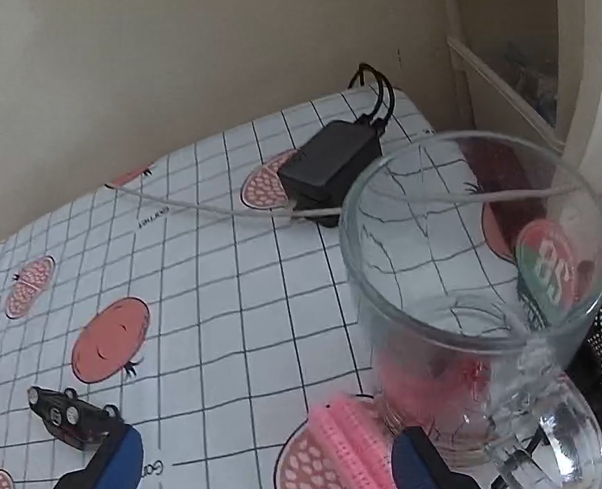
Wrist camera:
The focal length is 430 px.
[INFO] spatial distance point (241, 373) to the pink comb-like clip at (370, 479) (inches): 3.9
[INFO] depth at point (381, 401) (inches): 7.6
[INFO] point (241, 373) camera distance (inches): 9.0
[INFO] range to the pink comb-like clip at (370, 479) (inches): 6.0
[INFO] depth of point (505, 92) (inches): 12.3
